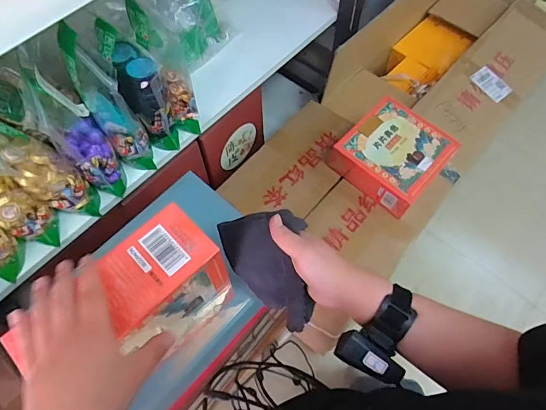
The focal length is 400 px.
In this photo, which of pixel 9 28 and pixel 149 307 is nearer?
pixel 149 307

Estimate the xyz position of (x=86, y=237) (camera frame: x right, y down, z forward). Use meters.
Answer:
(-0.339, 0.059, 0.724)

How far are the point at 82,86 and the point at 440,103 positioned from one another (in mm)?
914

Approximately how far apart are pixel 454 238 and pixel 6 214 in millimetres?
1758

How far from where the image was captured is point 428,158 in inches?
34.22

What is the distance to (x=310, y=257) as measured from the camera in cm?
43.0

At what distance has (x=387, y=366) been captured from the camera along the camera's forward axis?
40.7 cm

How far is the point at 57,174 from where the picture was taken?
0.595 m

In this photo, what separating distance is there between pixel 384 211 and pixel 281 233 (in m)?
0.529

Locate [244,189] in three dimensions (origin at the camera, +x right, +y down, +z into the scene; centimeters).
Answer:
(-6.7, -3.7, 93.5)

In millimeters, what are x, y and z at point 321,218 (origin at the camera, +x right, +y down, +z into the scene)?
(109, 30, 889)

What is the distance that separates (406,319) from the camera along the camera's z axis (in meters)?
0.406

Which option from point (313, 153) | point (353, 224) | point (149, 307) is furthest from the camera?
point (313, 153)

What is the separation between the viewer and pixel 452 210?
5.845 feet

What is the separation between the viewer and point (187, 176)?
27.43 inches

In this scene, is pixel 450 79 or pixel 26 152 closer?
pixel 26 152

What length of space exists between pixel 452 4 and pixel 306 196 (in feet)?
3.256

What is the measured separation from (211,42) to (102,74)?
1.196ft

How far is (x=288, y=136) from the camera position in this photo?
1.045 meters

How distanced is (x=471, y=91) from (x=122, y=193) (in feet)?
3.178

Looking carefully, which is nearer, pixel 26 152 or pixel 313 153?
pixel 26 152

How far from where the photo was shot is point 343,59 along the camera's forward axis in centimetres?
115.7

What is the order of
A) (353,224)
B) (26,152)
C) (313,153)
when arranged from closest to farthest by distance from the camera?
(26,152) → (353,224) → (313,153)
